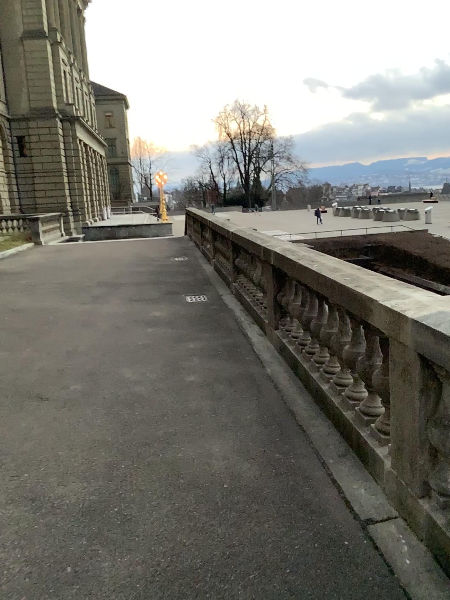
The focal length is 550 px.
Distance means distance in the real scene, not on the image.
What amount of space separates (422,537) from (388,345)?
873mm

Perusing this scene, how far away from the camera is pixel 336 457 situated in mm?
3441

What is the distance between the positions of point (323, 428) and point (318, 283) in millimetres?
1009

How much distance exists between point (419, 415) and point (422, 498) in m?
0.39

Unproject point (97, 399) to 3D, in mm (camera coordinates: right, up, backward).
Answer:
(-1033, -810, -4517)

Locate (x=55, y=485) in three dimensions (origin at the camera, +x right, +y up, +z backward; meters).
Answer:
(-0.97, -1.07, -3.23)

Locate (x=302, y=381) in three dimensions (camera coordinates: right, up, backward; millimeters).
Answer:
(659, -690, -4704)

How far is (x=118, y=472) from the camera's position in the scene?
11.0ft

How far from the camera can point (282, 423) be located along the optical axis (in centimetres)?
398

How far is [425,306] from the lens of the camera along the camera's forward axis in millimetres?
2568

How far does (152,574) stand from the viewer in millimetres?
2468

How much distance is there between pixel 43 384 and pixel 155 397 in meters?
1.08

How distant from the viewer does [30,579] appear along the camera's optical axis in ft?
8.05

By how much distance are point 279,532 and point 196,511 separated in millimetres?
463

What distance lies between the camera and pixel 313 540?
2.66 m

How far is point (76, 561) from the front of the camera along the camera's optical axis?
2.57m

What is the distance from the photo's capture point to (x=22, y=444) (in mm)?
3765

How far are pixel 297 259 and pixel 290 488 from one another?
1883 millimetres
